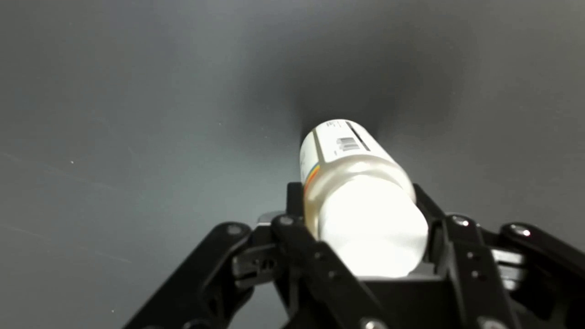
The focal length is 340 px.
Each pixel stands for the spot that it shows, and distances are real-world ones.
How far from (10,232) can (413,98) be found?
1.003ft

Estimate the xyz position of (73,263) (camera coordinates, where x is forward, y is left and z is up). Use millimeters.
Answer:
(261, 172, -76)

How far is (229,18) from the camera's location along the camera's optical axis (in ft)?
0.649

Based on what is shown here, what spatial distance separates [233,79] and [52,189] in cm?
15.4

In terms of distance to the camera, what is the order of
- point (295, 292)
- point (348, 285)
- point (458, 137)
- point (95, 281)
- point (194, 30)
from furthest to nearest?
point (95, 281) > point (458, 137) > point (194, 30) > point (295, 292) > point (348, 285)

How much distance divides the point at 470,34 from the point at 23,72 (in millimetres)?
275

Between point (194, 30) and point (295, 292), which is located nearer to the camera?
point (295, 292)

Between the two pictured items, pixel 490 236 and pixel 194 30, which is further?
pixel 194 30

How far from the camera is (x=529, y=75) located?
0.209 m

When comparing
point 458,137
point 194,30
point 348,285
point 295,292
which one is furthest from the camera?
point 458,137

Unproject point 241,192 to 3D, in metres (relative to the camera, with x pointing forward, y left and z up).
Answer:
(0.238, 0.038, -0.019)

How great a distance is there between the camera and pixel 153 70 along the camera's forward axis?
0.685ft

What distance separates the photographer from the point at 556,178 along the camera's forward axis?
23.4cm

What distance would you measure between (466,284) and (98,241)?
0.842ft

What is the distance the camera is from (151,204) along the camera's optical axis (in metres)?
0.242

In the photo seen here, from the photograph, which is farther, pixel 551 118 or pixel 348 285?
pixel 551 118

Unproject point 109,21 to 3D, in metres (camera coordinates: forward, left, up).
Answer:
(0.199, 0.109, 0.086)

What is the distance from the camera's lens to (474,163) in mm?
230

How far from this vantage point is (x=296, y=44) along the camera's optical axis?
7.99 inches

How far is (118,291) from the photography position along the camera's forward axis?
27.0 cm

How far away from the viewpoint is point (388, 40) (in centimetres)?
20.2

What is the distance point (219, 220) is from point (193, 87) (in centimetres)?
9.6

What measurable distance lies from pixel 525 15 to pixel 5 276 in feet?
1.346
